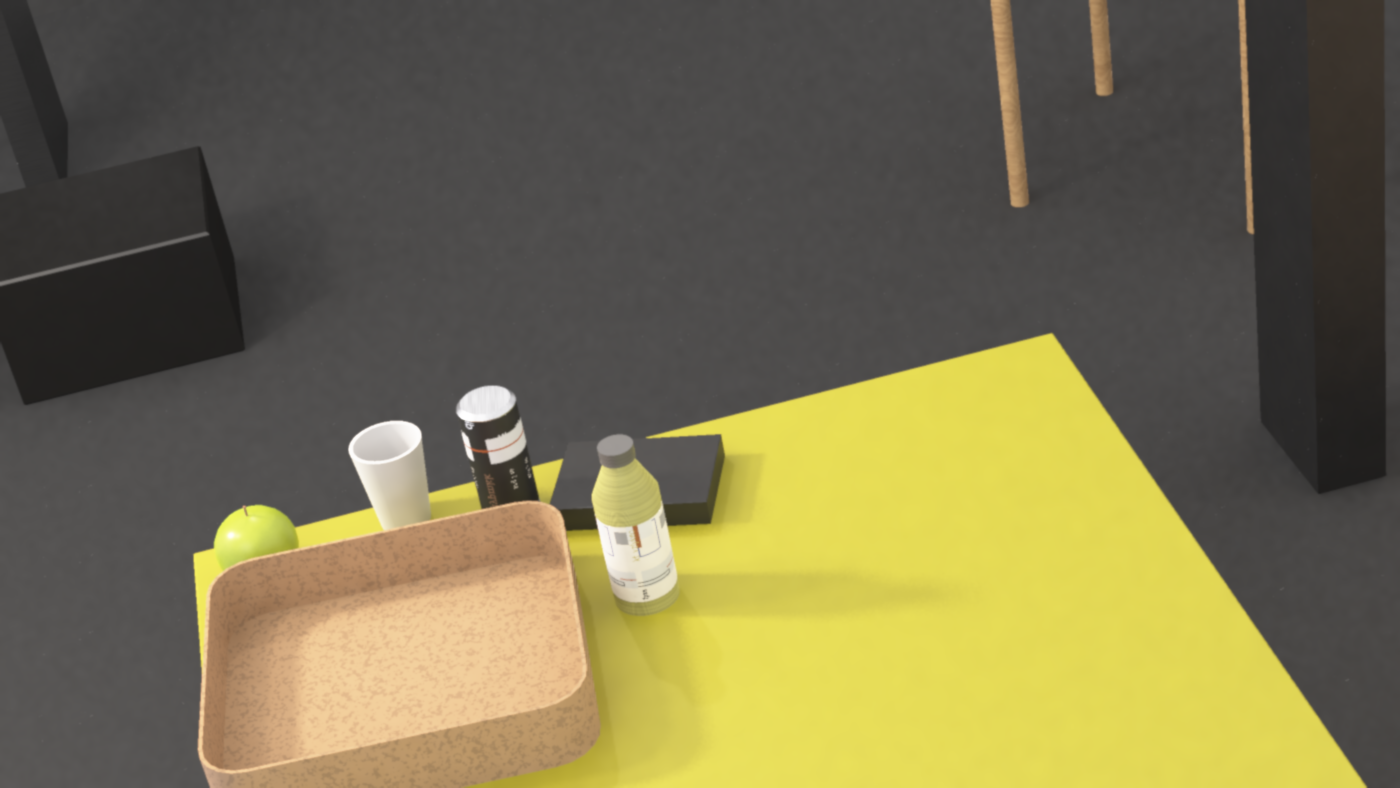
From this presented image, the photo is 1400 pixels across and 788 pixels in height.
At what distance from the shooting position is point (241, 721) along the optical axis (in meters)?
2.02

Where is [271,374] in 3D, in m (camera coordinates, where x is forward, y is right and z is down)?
(3.724, -0.658, -0.030)

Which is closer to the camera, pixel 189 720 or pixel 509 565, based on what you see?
pixel 509 565

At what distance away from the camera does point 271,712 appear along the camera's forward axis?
6.635 feet

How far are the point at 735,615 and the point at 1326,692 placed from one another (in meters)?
1.01

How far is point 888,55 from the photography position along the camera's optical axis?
4.31 meters

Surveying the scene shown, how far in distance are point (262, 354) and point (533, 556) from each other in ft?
5.68

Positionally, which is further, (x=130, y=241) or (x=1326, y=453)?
(x=130, y=241)

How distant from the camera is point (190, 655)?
3.16 m

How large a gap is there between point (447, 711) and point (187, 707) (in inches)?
46.33

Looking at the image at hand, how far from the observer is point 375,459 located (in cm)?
221.8

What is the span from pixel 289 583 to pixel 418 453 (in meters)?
0.16

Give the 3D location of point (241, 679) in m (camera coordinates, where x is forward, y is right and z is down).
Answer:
(2.066, -0.391, 0.243)

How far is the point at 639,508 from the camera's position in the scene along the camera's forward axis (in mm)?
1999

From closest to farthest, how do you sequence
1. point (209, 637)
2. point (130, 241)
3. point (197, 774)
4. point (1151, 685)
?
point (1151, 685) → point (209, 637) → point (197, 774) → point (130, 241)

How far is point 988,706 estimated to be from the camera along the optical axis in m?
1.89

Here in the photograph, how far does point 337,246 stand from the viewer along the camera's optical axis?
158.99 inches
